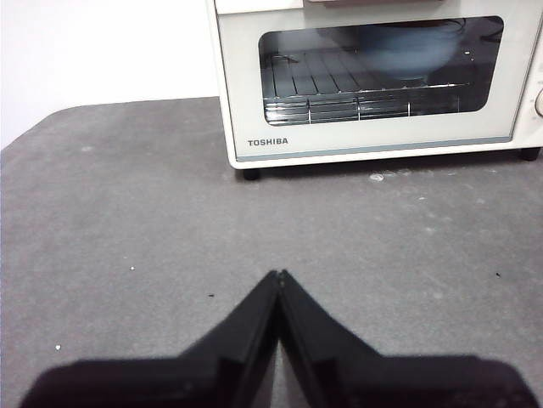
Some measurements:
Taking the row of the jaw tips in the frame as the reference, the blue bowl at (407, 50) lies above it.
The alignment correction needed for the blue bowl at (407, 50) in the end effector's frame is 11.9cm right and 7.9cm up.
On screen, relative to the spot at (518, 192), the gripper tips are lower.
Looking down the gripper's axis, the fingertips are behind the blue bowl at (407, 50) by 28.1cm.
